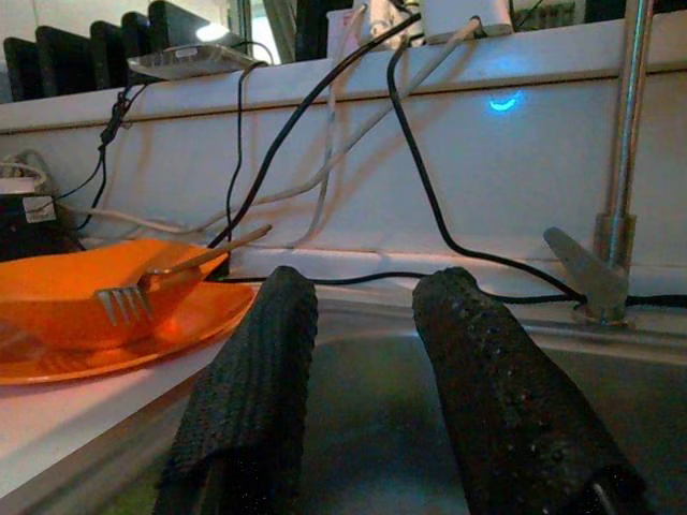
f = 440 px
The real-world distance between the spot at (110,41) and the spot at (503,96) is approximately 553 millimeters.
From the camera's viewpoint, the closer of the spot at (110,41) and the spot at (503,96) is the spot at (503,96).
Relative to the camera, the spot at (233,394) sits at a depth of 63 millimeters.
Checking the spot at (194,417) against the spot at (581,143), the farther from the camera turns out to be the spot at (581,143).
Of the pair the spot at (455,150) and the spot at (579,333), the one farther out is the spot at (455,150).
